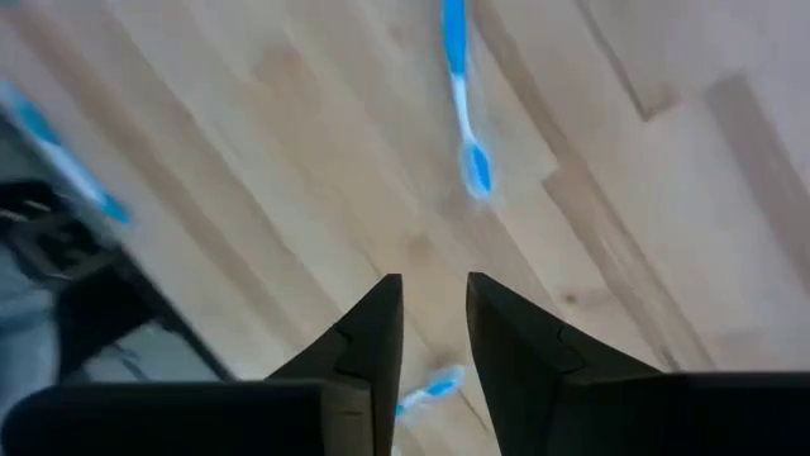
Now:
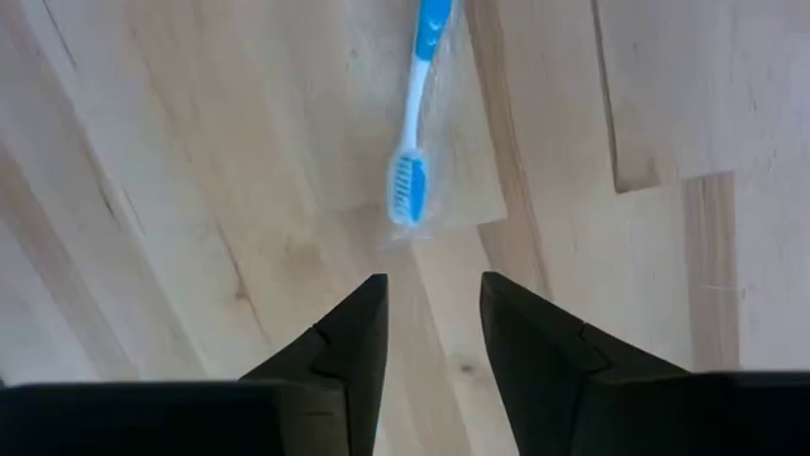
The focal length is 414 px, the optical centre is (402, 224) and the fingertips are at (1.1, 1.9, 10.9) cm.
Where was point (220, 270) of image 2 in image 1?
[365, 272]
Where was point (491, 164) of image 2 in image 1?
[533, 128]
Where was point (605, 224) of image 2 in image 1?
[645, 149]
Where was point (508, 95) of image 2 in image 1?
[527, 76]
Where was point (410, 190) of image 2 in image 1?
[478, 170]
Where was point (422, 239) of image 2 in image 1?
[499, 203]
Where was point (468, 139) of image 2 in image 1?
[509, 119]
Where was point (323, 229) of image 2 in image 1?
[426, 220]
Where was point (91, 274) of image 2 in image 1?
[275, 289]
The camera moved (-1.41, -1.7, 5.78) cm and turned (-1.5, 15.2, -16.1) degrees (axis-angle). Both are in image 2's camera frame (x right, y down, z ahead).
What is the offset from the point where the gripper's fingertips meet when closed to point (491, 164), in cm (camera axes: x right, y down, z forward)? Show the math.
Same point in image 1: (533, 128)
Lens distortion: small
With the camera's turn undone = (533, 128) rotated by (1.5, -15.2, 16.1) degrees = (442, 145)
Parallax in x = 442 - 491 = -49 px
Pixels from centre = 442 - 402 = 40 px
Depth = (focal length * move right - pixels from centre * move ahead) / parallax = (414 * (-1.41) - 40 * 5.78) / (-49) = (-583.74 - 231.2) / (-49) = -814.94 / (-49) = 16.6 cm
Right of the camera = (x - centre x) * depth / focal length = (491 - 402) * 16.6 / 414 = 3.6 cm
Down from the camera = (y - centre y) * depth / focal length = (164 - 224) * 16.6 / 414 = -2.4 cm
From the fingertips = (right, down, depth) - fingertips = (3.6, -2.4, 16.6) - (1.1, 1.9, 10.9) = (2.5, -4.3, 5.7) cm
Would the fingertips close on that exact spot? no
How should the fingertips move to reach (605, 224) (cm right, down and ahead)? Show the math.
Same point in image 1: (645, 149)
Lens distortion: small
With the camera's turn undone = (645, 149) rotated by (1.5, -15.2, 16.1) degrees = (527, 195)
Parallax in x = 527 - 605 = -78 px
Pixels from centre = 527 - 402 = 125 px
Depth = (focal length * move right - pixels from centre * move ahead) / parallax = (414 * (-1.41) - 125 * 5.78) / (-78) = (-583.74 - 722.5) / (-78) = -1306.24 / (-78) = 16.7 cm
Right of the camera = (x - centre x) * depth / focal length = (605 - 402) * 16.7 / 414 = 8.2 cm
Down from the camera = (y - centre y) * depth / focal length = (224 - 224) * 16.7 / 414 = 0.0 cm
From the fingertips = (right, down, depth) - fingertips = (8.2, 0.0, 16.7) - (1.1, 1.9, 10.9) = (7.1, -1.9, 5.8) cm
Would the fingertips close on that exact spot? no
